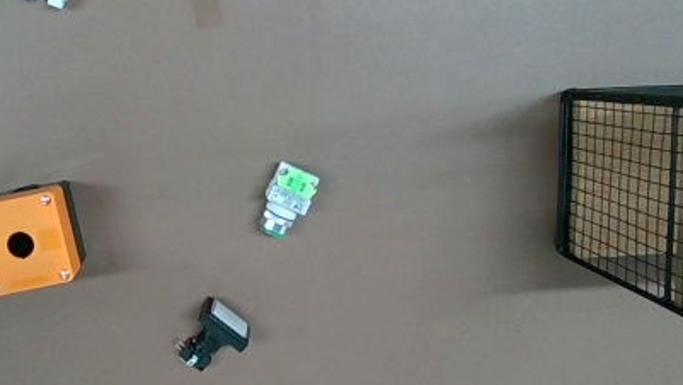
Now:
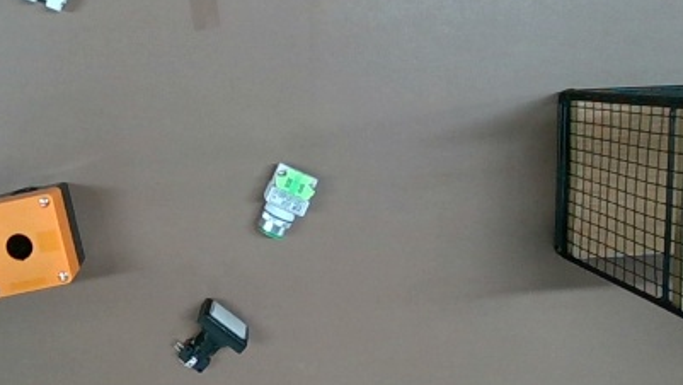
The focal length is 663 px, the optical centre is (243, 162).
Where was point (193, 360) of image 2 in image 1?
[194, 358]
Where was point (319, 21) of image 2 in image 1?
[321, 19]
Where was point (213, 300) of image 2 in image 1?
[214, 299]
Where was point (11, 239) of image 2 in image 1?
[12, 237]
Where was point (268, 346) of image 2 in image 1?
[269, 345]
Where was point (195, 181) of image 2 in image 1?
[196, 179]
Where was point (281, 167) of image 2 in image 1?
[283, 166]
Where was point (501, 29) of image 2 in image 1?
[504, 28]
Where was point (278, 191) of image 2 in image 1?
[279, 190]
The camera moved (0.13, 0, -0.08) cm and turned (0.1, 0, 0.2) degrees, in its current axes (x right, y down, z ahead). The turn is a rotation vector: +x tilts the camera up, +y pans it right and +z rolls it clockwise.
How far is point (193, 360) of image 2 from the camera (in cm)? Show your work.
Match in image 1: (194, 358)
Lens distortion: small
Corrected for the turn = (194, 358) rotated by (-0.1, 0, -0.2) degrees = (195, 359)
Parallax in x = 195 - 193 = 2 px, too small to triangulate
Depth by eye ≈ 60.4 cm
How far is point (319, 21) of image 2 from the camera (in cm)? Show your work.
Match in image 1: (321, 19)
Lens distortion: small
Corrected for the turn = (321, 19) rotated by (-0.1, 0, -0.2) degrees = (320, 20)
Parallax in x = 320 - 319 = 1 px, too small to triangulate
Depth by eye ≈ 58.8 cm
